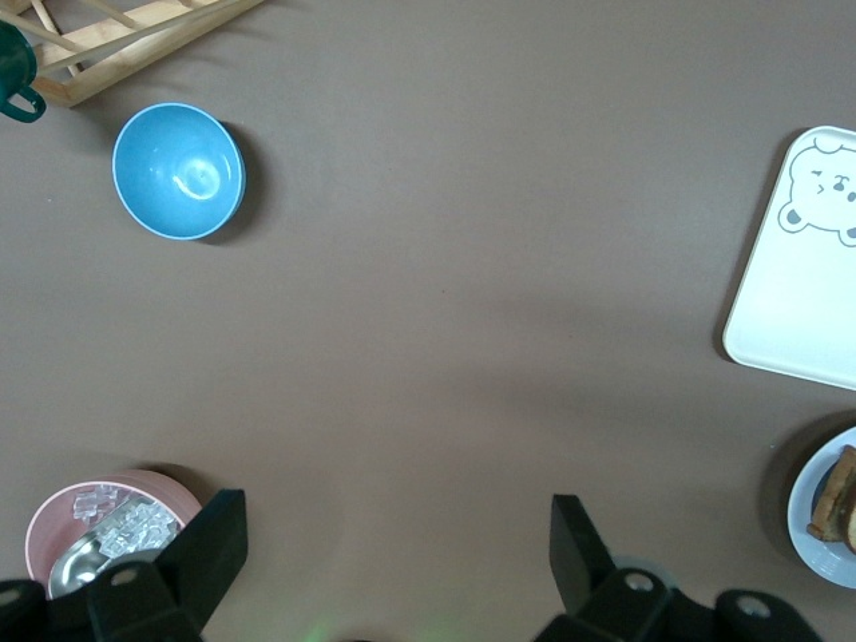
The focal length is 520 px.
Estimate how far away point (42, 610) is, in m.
0.099
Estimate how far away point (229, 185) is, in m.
0.559
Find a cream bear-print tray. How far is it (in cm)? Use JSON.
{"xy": [792, 321], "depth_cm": 58.8}
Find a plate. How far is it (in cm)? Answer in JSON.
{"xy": [831, 561], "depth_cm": 61.0}
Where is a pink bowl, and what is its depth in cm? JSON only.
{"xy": [51, 531], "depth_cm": 59.6}
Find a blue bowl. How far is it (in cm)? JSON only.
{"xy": [179, 179], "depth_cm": 56.3}
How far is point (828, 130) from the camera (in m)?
0.547
